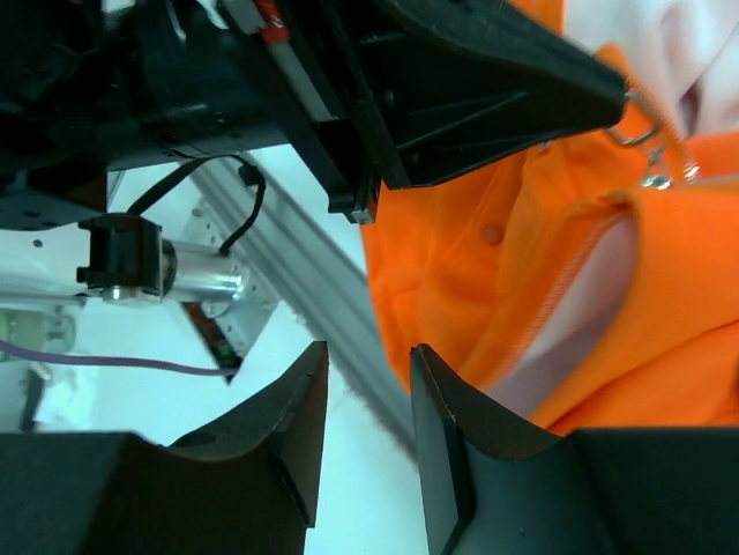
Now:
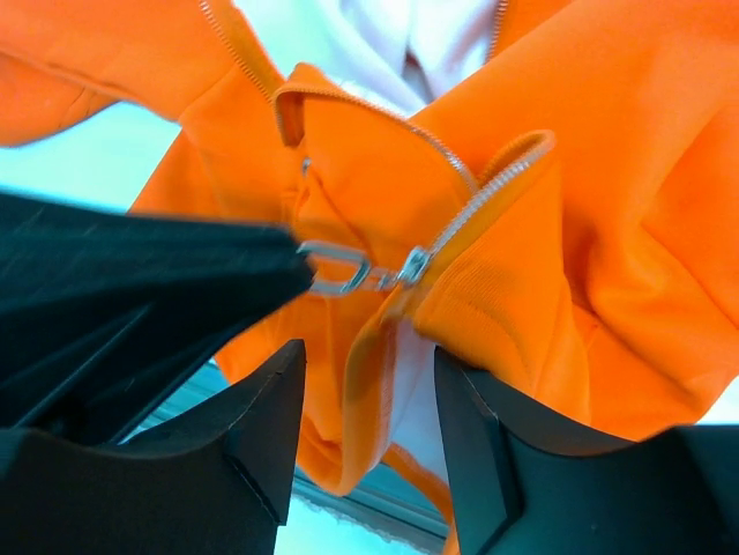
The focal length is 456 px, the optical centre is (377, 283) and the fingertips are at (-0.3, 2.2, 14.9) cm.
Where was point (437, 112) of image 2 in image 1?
[697, 144]
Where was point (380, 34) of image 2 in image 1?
[681, 55]
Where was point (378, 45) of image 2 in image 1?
[673, 64]
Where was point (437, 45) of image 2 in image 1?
[729, 91]
